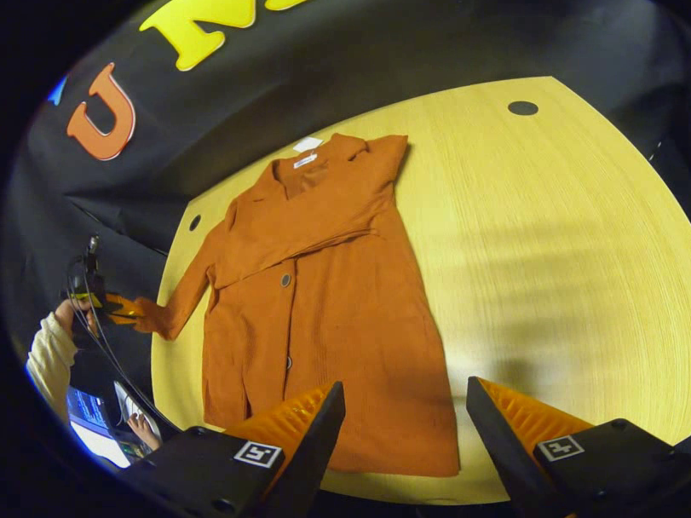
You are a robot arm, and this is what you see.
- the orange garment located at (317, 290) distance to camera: 36 cm
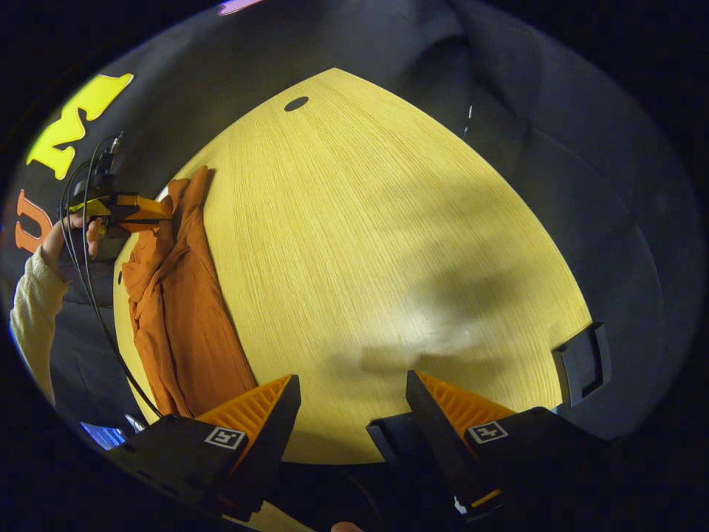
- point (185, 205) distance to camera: 36 cm
